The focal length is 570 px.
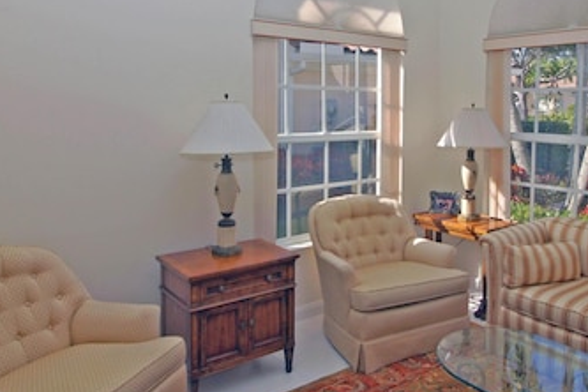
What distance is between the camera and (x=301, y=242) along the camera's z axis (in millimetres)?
4262

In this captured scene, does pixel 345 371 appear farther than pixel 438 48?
No

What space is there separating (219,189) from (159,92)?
684 millimetres

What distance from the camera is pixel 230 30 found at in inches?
143

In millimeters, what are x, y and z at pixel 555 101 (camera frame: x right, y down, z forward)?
(1981, -715, 4066)

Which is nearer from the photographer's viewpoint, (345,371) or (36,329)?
(36,329)

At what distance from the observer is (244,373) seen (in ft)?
11.5

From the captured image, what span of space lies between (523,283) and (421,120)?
180cm

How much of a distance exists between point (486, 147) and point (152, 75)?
7.74 ft

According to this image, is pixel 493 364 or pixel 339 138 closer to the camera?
pixel 493 364

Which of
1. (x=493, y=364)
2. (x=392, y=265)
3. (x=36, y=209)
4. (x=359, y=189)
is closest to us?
(x=493, y=364)

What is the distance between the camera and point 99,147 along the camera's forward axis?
324cm

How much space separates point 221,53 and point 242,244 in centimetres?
122

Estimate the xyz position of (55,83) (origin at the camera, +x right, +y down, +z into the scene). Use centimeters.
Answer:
(-125, -60, 307)

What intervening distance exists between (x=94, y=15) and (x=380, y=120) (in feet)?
7.74

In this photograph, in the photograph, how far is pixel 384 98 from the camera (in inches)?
180

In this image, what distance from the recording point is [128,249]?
3418 millimetres

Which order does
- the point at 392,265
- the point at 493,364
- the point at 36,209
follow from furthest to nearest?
the point at 392,265 → the point at 36,209 → the point at 493,364

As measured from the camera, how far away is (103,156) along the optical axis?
10.7ft

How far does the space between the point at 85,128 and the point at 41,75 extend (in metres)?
0.35

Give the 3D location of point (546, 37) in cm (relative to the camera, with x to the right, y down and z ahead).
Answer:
(188, -117, 396)

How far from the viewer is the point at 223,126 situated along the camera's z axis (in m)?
3.21

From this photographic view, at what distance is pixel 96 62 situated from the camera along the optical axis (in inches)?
125
